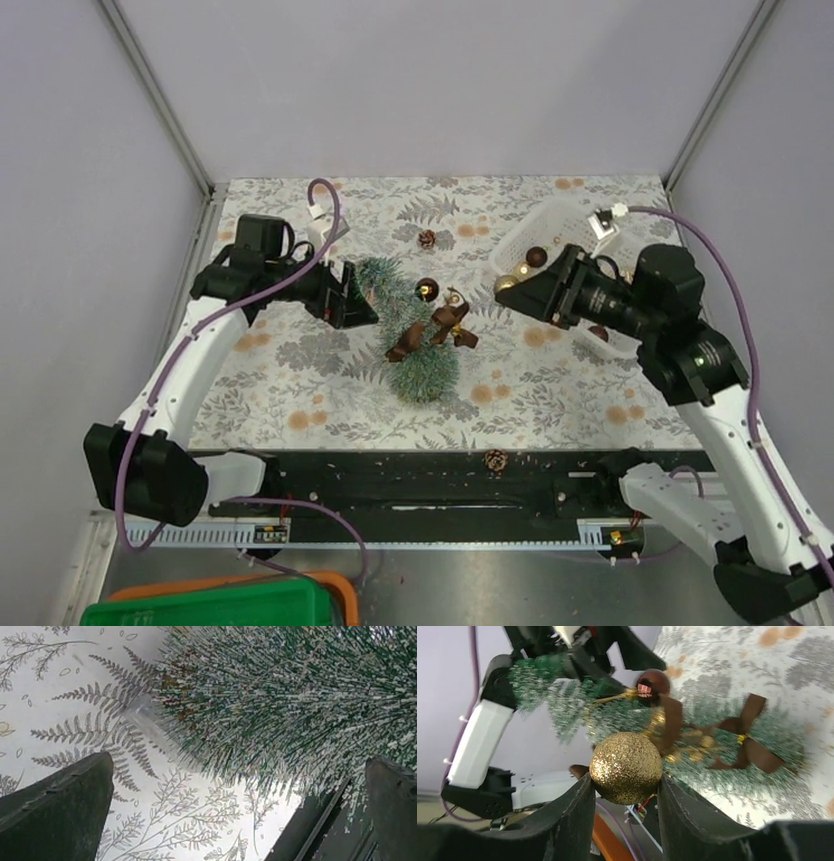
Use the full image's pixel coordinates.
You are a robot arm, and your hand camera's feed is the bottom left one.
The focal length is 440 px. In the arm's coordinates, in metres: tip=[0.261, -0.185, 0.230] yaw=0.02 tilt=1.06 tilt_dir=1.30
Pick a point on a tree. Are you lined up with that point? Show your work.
Tree: at (385, 688)
Spot straight below the gripper: (111, 762)
Offset right in the image ≈ 0.066 m
Offset up in the image ≈ 0.033 m
Image right, in the arm's axes = (cos(yaw), sin(yaw)) = (cos(0.02), sin(0.02)) = (1.000, 0.020)
Image up, in the arm's axes = (-sin(yaw), cos(yaw)) = (-0.020, 1.000)
Move = offset right × image right + offset up × image up = 0.066 × (1.000, 0.020) + 0.033 × (-0.020, 1.000) = (0.065, 0.034) m
Goal = tip + move = (0.261, -0.185) + (0.065, 0.034) = (0.326, -0.151) m
Distance to move = √(0.065² + 0.034²) = 0.073 m
Lined up (within 0.02 m)? 0.073 ≥ 0.02, so no
